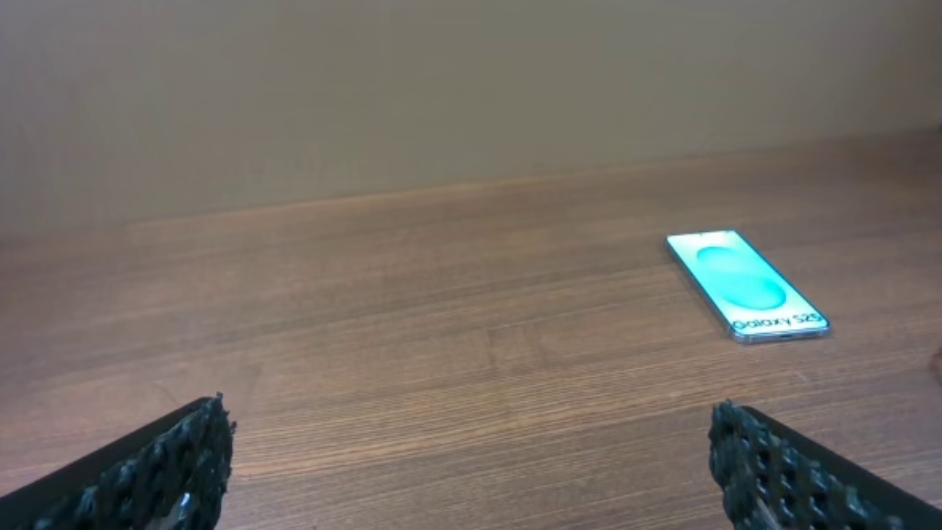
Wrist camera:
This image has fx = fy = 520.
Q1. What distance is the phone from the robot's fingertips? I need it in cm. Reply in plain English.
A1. 35.5 cm in a straight line.

